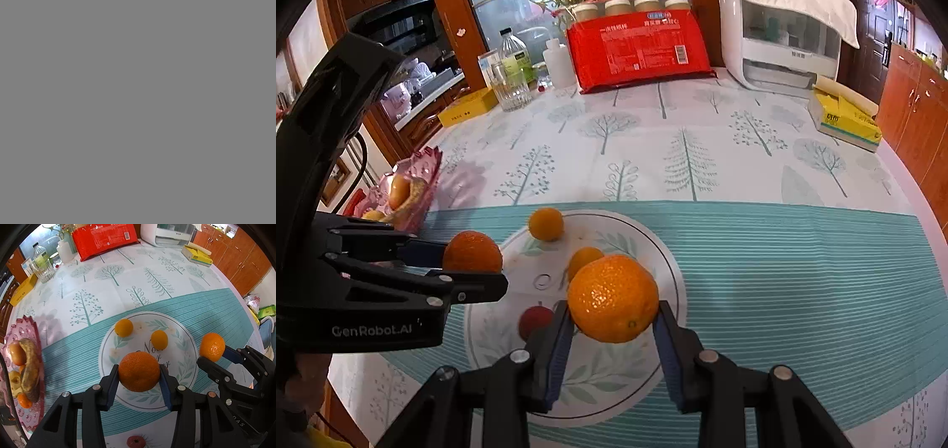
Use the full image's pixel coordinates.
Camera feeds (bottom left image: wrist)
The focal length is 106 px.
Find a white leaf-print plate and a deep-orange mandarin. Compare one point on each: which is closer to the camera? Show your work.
White leaf-print plate: pixel (188, 362), depth ≈ 19.6 cm
Deep-orange mandarin: pixel (139, 371), depth ≈ 9.4 cm
Depths: 9.4 < 19.6
Closer: deep-orange mandarin
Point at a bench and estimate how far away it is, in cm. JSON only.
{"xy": [120, 281], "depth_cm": 25.6}
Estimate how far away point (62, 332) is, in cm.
20.1
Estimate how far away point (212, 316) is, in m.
0.238
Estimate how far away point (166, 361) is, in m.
0.195
